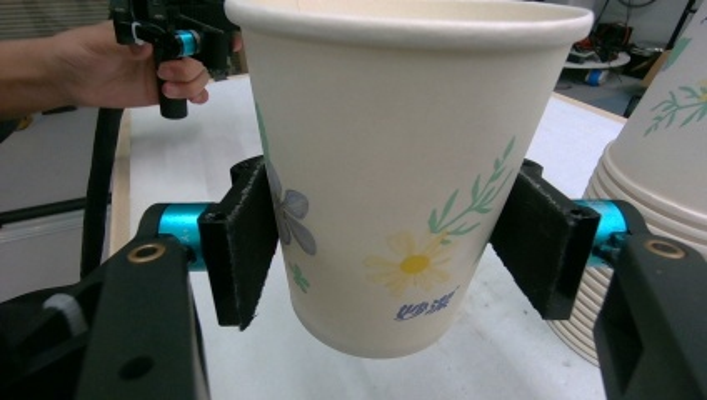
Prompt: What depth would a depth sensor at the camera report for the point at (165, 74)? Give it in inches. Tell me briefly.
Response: The depth is 11.8 in.

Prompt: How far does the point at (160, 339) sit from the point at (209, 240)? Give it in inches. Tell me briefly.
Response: Best guess: 0.9 in.

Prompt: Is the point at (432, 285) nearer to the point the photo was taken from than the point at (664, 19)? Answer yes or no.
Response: yes

